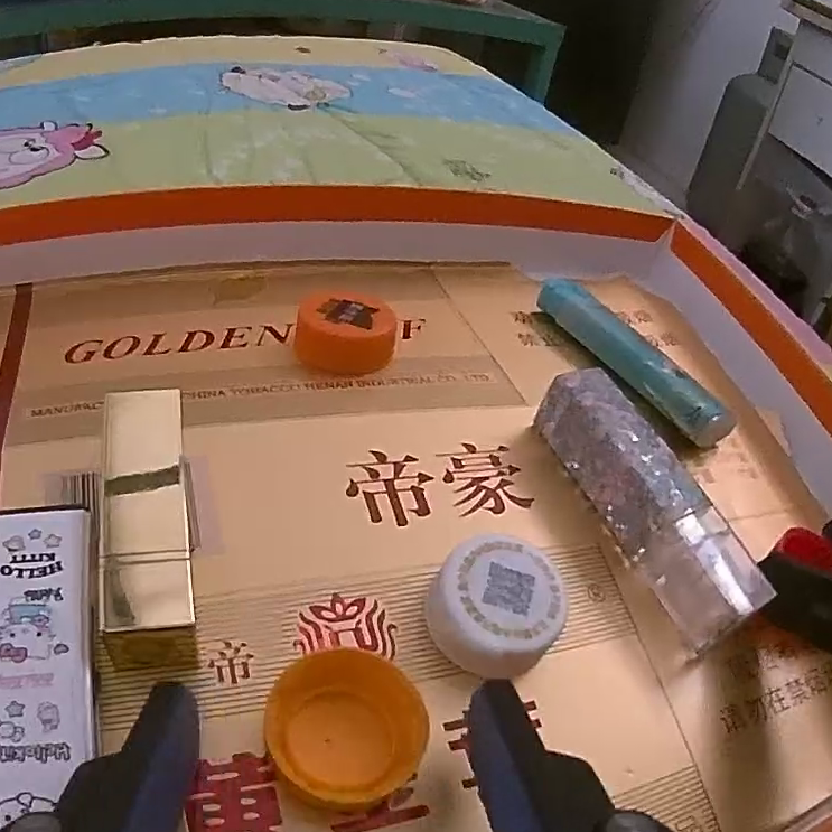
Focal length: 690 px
If a divider is placed between the white QR-marked cap seen at (498, 606) and the orange bottle cap seen at (347, 729), on which side of it in the image does the white QR-marked cap seen at (498, 606) end up, left or right?
Right.
To swap the places of the white QR-marked cap seen at (498, 606) and the shut orange cap seen at (344, 332), which way in the image must the shut orange cap seen at (344, 332) move, left or right?
Right.
